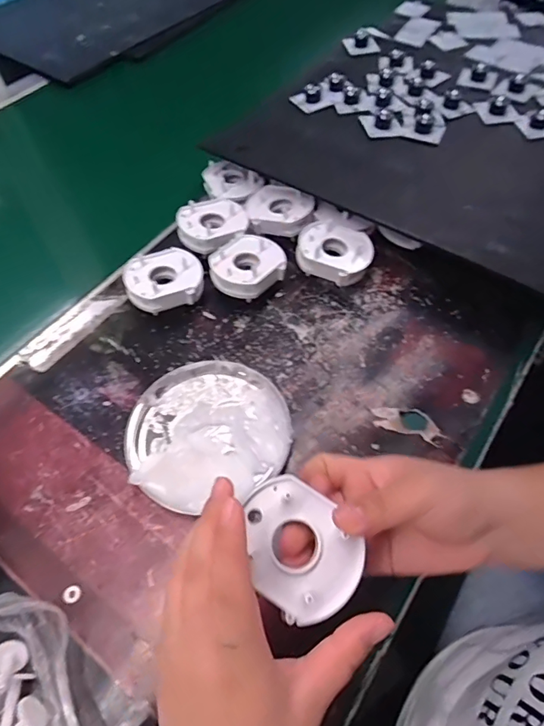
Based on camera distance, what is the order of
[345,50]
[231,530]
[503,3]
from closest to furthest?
[231,530]
[345,50]
[503,3]

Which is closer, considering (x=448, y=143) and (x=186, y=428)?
(x=186, y=428)

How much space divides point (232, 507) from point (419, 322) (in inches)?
11.64

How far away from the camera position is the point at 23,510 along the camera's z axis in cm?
34.5

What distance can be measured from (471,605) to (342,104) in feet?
1.889

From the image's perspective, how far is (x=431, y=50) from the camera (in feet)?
2.174

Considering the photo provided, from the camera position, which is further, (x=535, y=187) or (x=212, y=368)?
(x=535, y=187)

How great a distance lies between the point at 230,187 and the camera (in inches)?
19.91

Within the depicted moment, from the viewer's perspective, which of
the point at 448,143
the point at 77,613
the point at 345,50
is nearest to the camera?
the point at 77,613

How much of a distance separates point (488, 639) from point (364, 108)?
1.852ft

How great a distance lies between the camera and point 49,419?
1.269 ft

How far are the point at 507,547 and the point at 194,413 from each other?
0.245 m

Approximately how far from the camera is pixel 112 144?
865 mm

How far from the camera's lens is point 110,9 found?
0.824 meters

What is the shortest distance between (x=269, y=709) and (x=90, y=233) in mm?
947

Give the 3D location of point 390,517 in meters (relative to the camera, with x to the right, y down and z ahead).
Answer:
(0.060, 0.078, 0.230)

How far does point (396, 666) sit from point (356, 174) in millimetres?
560

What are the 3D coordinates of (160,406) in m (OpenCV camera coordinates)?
(-0.095, 0.037, 0.389)

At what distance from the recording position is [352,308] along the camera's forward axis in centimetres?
44.1

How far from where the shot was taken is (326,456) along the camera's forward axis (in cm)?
28.0

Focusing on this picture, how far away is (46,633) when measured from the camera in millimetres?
283

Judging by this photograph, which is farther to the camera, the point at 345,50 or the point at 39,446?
the point at 345,50

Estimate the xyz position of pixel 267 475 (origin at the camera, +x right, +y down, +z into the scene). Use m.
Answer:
(-0.003, 0.087, 0.352)
